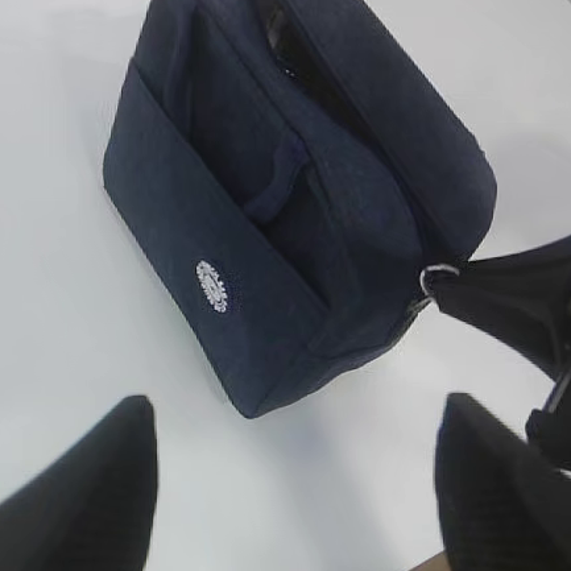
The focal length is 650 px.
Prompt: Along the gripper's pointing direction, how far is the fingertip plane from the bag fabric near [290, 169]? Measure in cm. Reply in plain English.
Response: Something like 19.3 cm.

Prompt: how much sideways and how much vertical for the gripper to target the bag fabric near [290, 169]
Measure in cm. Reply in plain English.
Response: You'd go 0.1 cm to the left and 0.9 cm up.

